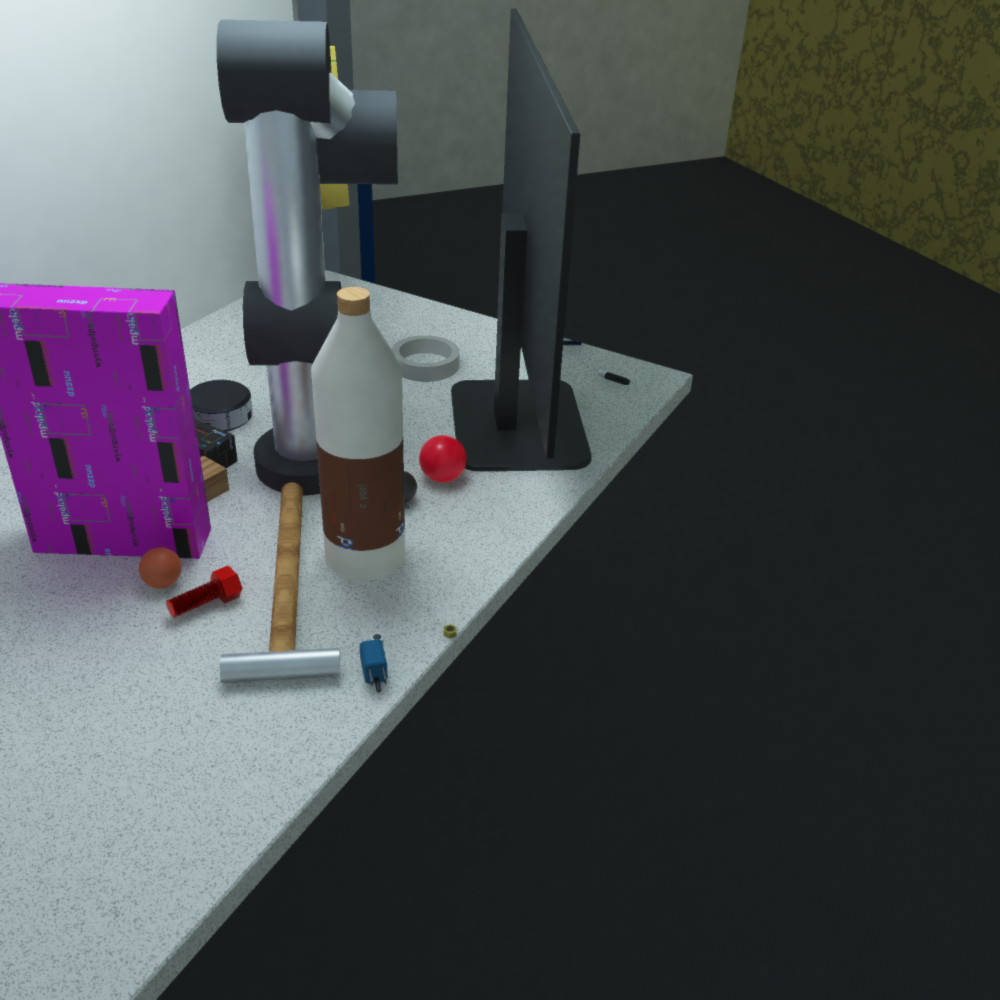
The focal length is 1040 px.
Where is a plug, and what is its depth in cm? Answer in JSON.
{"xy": [373, 663], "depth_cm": 98.0}
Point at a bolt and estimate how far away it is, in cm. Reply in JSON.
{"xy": [210, 591], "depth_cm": 106.3}
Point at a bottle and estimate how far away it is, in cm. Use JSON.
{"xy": [360, 443], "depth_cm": 101.8}
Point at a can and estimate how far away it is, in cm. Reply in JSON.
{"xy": [222, 404], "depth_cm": 133.6}
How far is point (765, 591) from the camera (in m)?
2.388
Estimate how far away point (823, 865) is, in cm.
179.6
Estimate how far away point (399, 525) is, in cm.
110.8
